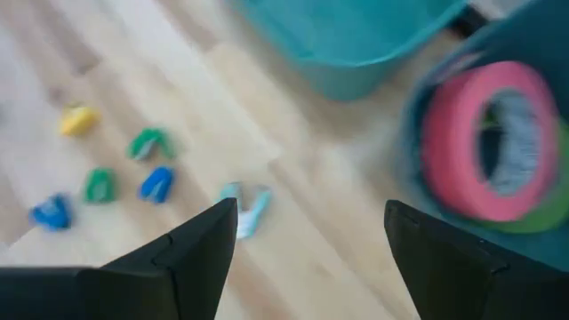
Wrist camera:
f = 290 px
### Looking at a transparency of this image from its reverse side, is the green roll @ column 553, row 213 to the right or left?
Left

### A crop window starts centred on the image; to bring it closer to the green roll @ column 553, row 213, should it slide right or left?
Right

